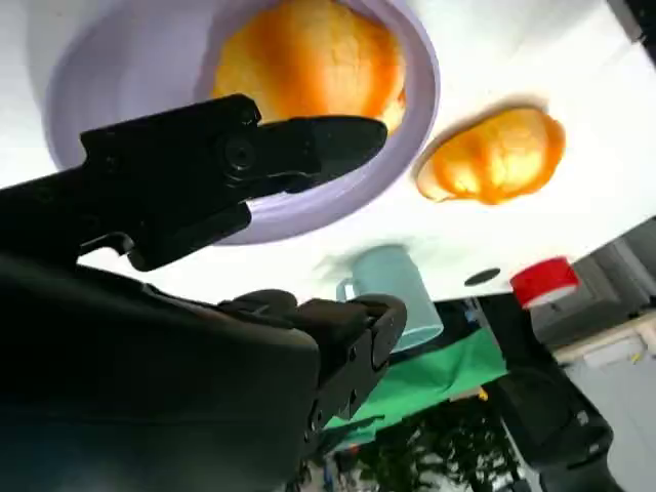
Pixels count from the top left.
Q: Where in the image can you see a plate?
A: (134, 73)
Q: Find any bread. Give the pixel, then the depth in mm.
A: (498, 154), 270 mm
